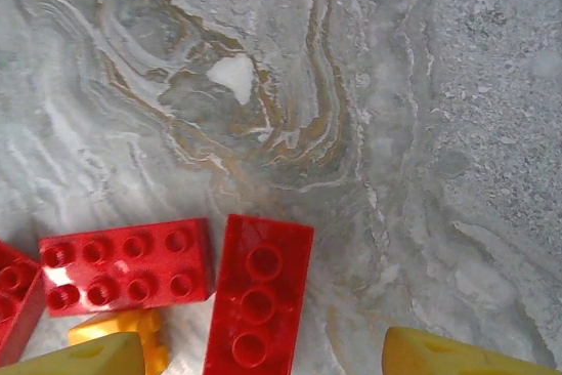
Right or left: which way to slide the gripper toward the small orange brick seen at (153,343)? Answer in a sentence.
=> The small orange brick seen at (153,343) is positioned to the gripper's left.
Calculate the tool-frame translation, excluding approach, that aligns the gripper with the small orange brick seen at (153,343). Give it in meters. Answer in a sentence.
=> The in-plane displacement from the gripper axis to the small orange brick seen at (153,343) amounts to 0.043 meters left and 0.049 meters down.
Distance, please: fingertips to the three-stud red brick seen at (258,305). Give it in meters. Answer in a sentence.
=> The gap between the jaw tips and the three-stud red brick seen at (258,305) is about 0.054 meters.
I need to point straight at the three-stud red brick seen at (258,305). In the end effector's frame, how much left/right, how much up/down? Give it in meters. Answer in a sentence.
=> The alignment correction needed for the three-stud red brick seen at (258,305) in the gripper's frame is 0.001 meters left and 0.027 meters down.
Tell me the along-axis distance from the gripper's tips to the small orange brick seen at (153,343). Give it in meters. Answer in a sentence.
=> Along the gripper's pointing direction, the small orange brick seen at (153,343) lies ahead of the fingertips by 0.050 meters.
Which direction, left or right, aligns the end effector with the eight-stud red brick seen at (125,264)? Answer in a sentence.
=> To line up with the eight-stud red brick seen at (125,264), the gripper must shift left.
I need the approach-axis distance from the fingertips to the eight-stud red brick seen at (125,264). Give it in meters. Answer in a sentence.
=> Projected onto the approach axis, the distance from the fingertips to the eight-stud red brick seen at (125,264) comes to 0.058 meters.
